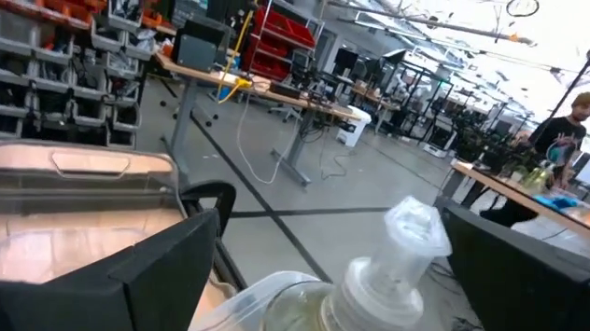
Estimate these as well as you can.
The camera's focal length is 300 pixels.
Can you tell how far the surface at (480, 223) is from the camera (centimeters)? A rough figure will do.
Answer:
9 centimeters
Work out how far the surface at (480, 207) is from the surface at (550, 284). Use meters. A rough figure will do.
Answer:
3.17 meters
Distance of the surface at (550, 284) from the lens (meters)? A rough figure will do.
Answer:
0.06 meters
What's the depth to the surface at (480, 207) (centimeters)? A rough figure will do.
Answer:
274 centimeters
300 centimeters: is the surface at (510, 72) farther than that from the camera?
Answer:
yes
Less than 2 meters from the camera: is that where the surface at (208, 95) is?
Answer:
no
